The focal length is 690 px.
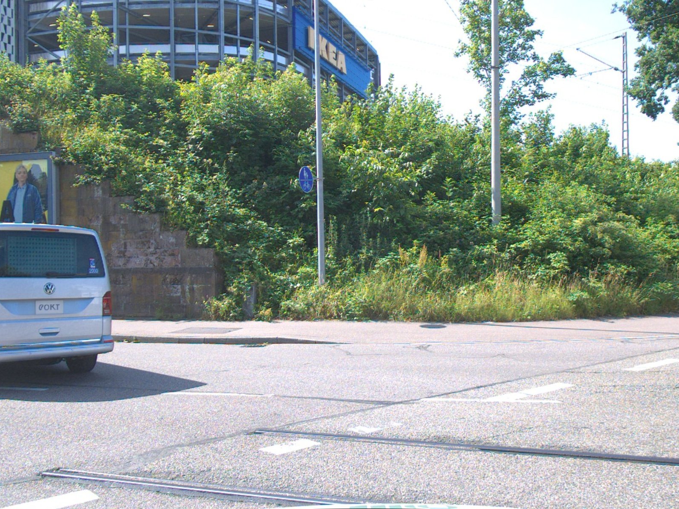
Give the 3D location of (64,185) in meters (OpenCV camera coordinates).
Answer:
(-7.19, -1.73, 18.24)

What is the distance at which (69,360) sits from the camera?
8.31 m

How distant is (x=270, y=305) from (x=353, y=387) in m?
8.86

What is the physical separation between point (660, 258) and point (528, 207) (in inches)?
190

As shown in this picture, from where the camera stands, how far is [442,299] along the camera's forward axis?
656 inches

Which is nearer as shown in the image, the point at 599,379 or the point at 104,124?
the point at 599,379

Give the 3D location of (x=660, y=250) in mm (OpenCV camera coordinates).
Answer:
(10039, -105, 21020)

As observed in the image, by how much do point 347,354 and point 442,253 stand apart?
762 cm

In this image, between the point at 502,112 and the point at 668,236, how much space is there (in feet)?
26.8

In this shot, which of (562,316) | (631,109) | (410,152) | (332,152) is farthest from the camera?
(631,109)

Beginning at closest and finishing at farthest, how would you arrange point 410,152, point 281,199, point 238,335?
point 238,335 < point 281,199 < point 410,152

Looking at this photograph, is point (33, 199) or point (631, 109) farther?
point (631, 109)

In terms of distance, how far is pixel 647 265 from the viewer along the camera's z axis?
20125 mm

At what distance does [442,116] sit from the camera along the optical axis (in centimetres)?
3081

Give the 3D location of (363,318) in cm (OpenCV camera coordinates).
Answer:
(56, 145, 1612)

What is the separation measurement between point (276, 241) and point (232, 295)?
248 cm

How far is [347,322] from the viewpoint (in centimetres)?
1571

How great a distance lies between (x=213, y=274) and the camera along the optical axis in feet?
56.5

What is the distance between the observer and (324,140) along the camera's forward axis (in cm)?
2243

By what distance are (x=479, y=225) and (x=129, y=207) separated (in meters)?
9.81

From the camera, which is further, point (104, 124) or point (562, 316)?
point (104, 124)

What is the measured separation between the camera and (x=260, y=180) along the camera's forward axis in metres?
19.9

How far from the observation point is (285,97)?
21.3m
